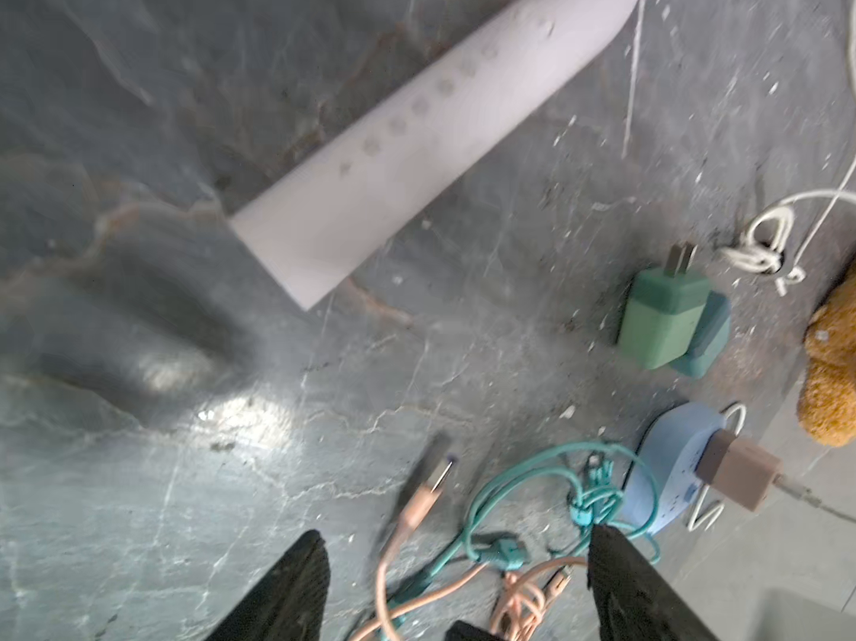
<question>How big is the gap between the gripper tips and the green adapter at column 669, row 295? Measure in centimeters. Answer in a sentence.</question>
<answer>Measured at the fingertips, my distance to the green adapter at column 669, row 295 is 16.4 centimeters.</answer>
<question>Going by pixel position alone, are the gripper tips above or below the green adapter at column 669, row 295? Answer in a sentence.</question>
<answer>The gripper tips appear below the green adapter at column 669, row 295 in the picture.</answer>
